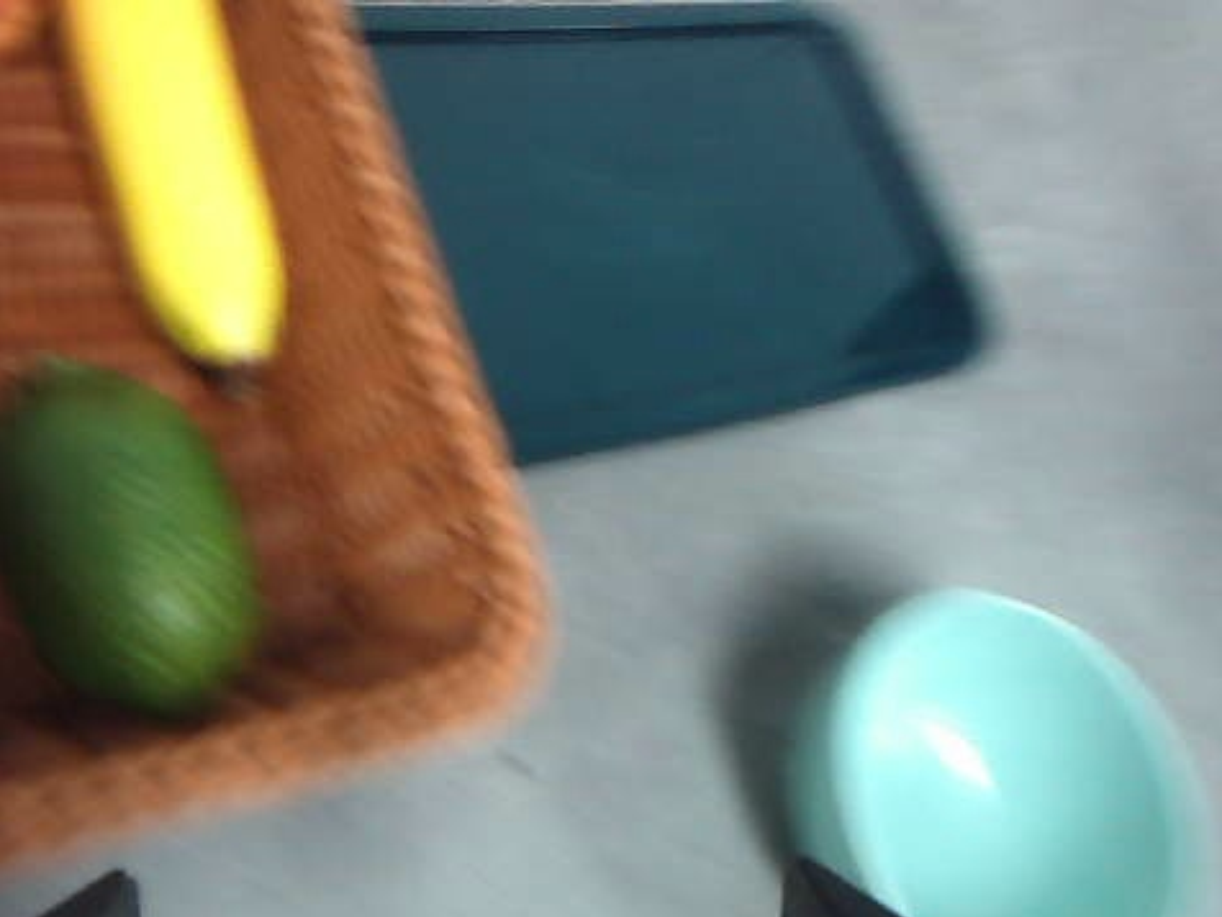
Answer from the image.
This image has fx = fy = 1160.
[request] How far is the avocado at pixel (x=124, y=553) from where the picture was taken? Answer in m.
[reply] 0.253
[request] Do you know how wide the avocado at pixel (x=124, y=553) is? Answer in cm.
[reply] 5.4
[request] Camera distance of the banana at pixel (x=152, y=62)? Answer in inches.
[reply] 12.0
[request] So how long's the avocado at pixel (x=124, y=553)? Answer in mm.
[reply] 87
